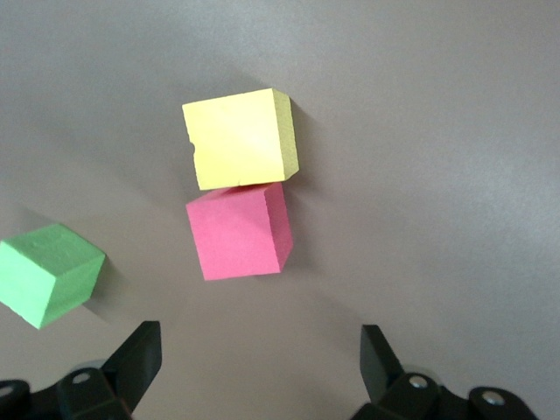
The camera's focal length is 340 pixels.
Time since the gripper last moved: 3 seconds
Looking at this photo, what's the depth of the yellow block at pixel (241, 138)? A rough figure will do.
22 cm.
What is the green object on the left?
It is a green block.
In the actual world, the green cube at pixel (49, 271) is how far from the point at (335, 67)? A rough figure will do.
29 cm.
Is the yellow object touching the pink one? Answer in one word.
Yes
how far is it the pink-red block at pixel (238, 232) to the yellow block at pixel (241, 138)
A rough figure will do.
6 cm.
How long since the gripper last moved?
3 seconds
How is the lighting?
The lighting is soft, with faint shadows beside the objects.
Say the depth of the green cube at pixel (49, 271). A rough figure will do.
28 cm.
